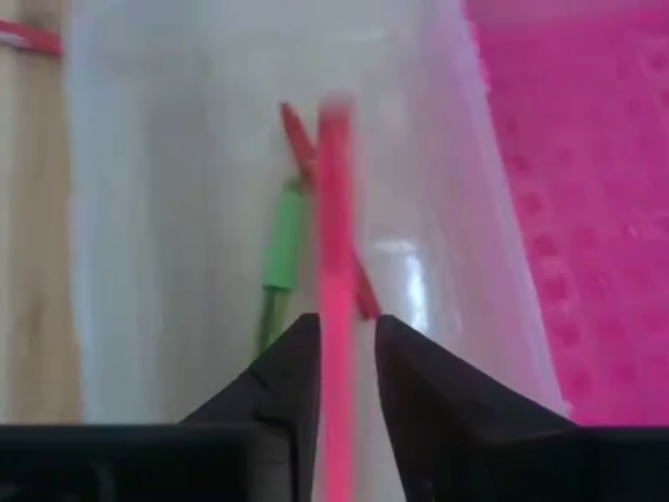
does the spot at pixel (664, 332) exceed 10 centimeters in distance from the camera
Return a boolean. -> true
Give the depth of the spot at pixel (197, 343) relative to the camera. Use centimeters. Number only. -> 16
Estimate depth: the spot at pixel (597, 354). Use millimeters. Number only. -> 170
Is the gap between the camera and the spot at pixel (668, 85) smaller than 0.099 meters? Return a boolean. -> false
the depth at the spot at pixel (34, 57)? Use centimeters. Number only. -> 18
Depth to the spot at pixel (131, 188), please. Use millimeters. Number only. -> 169
